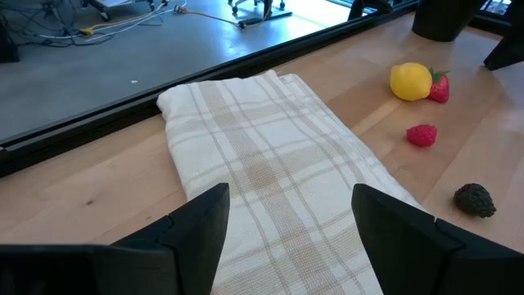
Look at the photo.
The cloth at pixel (270, 173) appears at a camera distance of 9 inches.
